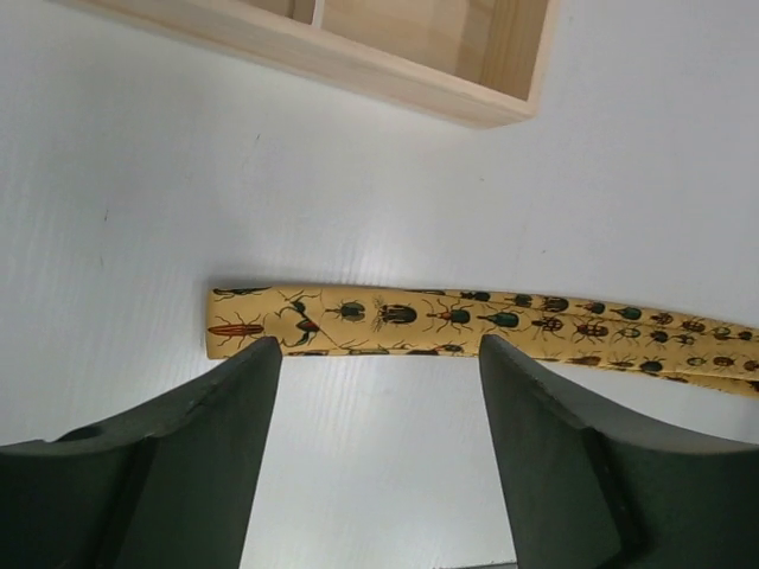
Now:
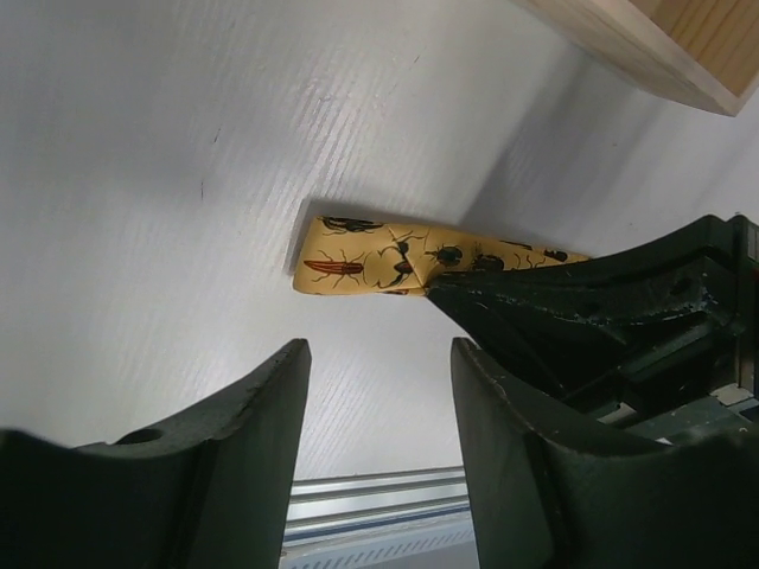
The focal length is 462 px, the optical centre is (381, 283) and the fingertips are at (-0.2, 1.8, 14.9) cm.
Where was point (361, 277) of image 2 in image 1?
[262, 337]
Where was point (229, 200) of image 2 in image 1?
[127, 272]
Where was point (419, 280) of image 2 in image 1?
[332, 339]
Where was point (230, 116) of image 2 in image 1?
[115, 200]
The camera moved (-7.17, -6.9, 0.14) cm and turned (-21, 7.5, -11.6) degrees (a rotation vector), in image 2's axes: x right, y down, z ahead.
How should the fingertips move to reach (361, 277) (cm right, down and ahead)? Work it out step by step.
Same point in image 1: (262, 337)
Lens distortion: small
Without the rotation = (262, 337) rotated by (21, -7.5, 11.6) degrees = (198, 130)
Disparity in x = 198 - 361 = -163 px
Pixels from centre = 198 - 381 = -183 px
Depth = (focal length * move right - pixels from centre * move ahead) / disparity = (462 * (-7.17) - (-183) * 0.14) / (-163) = (-3312.54 - (-25.62)) / (-163) = -3286.92 / (-163) = 20.2 cm
Right of the camera = (x - centre x) * depth / focal length = (361 - 381) * 20.2 / 462 = -0.9 cm
Down from the camera = (y - centre y) * depth / focal length = (277 - 283) * 20.2 / 462 = -0.3 cm
From the fingertips = (right, down, depth) - fingertips = (-0.9, -0.3, 20.2) - (-0.2, 1.8, 14.9) = (-0.7, -2.1, 5.3) cm
Would closing now pinch that exact spot? no
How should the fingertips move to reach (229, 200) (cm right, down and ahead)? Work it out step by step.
Same point in image 1: (127, 272)
Lens distortion: small
Without the rotation = (127, 272) rotated by (21, -7.5, 11.6) degrees = (35, 13)
Disparity in x = 35 - 229 = -194 px
Pixels from centre = 35 - 381 = -346 px
Depth = (focal length * move right - pixels from centre * move ahead) / disparity = (462 * (-7.17) - (-346) * 0.14) / (-194) = (-3312.54 - (-48.44)) / (-194) = -3264.1 / (-194) = 16.8 cm
Right of the camera = (x - centre x) * depth / focal length = (229 - 381) * 16.8 / 462 = -5.5 cm
Down from the camera = (y - centre y) * depth / focal length = (200 - 283) * 16.8 / 462 = -3.0 cm
From the fingertips = (right, down, depth) - fingertips = (-5.5, -3.0, 16.8) - (-0.2, 1.8, 14.9) = (-5.3, -4.8, 1.9) cm
Would closing now pinch that exact spot? no
